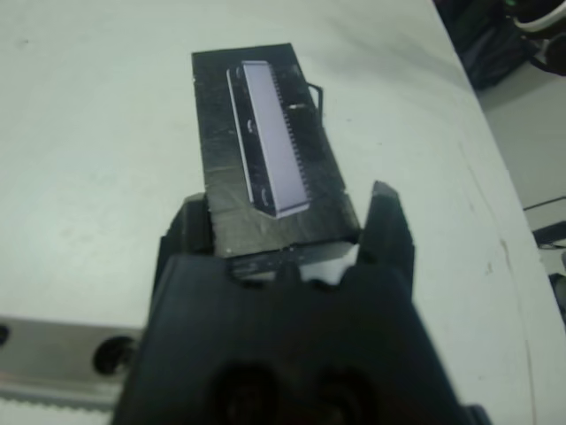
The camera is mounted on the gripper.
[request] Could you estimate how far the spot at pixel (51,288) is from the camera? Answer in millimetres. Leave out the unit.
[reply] 103
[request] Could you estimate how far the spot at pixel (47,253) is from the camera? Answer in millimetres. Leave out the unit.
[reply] 109
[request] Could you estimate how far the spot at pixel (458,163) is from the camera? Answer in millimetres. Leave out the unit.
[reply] 227
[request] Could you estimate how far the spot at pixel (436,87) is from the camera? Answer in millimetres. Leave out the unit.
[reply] 287
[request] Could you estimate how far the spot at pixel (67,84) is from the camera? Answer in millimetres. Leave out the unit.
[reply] 152
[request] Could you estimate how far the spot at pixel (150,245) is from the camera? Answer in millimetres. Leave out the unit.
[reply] 122
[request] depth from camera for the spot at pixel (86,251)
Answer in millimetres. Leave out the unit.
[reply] 113
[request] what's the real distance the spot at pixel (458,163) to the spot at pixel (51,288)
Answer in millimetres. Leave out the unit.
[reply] 292
